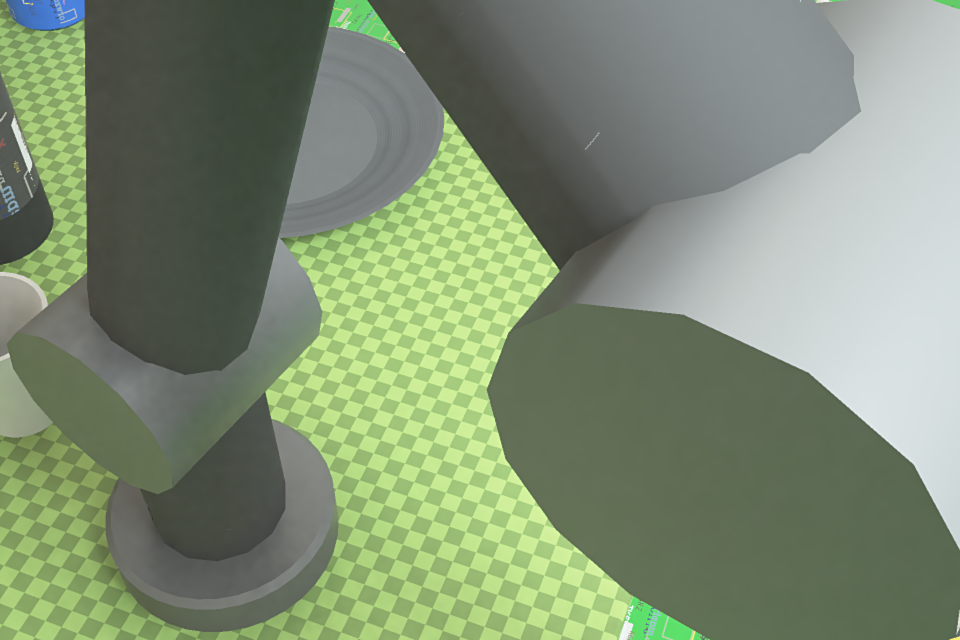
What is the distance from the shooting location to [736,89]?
0.223 metres

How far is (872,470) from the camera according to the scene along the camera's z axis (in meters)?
0.197

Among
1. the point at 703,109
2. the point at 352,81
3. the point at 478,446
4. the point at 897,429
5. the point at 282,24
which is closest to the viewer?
the point at 897,429

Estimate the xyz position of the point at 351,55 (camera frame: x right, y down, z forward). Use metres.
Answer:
(-0.104, -0.215, 0.979)

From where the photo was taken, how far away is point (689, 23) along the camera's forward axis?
224mm

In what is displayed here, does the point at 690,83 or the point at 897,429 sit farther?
the point at 690,83

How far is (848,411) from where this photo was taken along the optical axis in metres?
0.191

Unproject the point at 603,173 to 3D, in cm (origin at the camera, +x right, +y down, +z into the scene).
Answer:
(2.4, -2.8, 23.0)

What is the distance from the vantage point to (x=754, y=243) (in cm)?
20.8

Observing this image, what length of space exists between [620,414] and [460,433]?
0.536 m

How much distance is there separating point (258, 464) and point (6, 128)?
325 mm

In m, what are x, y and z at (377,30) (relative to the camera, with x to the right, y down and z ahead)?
(-0.208, -0.587, 2.448)

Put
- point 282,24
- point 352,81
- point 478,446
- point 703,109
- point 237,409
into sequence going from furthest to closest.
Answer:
point 352,81 > point 478,446 > point 237,409 > point 282,24 > point 703,109

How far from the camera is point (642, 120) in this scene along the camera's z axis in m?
0.225

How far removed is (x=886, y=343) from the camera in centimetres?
19.9

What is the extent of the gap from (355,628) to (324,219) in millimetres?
307

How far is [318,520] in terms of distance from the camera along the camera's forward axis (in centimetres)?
67.8

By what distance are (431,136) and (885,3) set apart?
66.7 cm

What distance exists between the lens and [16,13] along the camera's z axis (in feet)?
3.311

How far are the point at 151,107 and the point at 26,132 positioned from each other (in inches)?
24.63

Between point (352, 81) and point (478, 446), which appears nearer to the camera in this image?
point (478, 446)

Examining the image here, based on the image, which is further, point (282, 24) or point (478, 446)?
point (478, 446)

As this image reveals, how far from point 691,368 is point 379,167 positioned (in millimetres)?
718
